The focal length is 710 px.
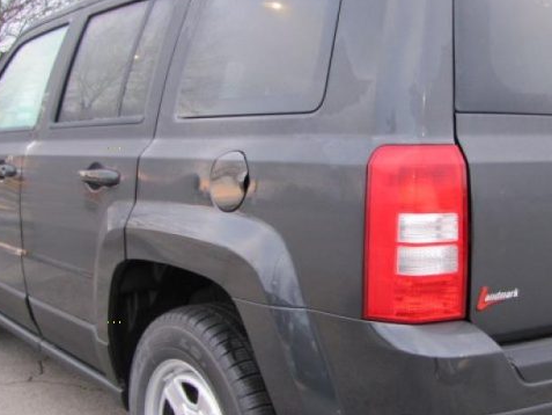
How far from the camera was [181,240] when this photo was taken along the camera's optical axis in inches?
85.6

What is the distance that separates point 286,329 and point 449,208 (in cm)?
52

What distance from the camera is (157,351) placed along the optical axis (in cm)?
233

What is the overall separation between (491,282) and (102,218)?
148 centimetres

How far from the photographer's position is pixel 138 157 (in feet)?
8.14

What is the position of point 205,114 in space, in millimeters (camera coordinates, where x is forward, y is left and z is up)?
(2291, 220, 292)

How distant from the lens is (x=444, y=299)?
1.69 meters

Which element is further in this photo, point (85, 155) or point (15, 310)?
point (15, 310)

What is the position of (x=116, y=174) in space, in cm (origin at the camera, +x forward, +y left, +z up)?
(257, 56, 11)

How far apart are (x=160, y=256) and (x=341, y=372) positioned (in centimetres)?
81

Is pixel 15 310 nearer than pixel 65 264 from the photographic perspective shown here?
No

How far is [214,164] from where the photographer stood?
2.12 meters

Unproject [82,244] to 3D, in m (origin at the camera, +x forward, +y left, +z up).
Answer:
(2.78, 0.74, -0.14)

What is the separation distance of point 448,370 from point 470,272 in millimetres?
253

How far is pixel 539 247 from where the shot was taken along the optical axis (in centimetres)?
181

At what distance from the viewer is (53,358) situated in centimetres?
320

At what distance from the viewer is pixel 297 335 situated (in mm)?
1800

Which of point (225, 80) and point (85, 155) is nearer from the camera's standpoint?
point (225, 80)

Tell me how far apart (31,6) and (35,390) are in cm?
1325

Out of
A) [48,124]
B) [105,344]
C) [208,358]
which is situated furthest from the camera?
[48,124]

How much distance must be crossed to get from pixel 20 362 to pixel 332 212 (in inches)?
123

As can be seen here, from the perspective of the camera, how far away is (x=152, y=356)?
93.1 inches

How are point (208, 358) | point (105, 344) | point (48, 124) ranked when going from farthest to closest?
point (48, 124)
point (105, 344)
point (208, 358)
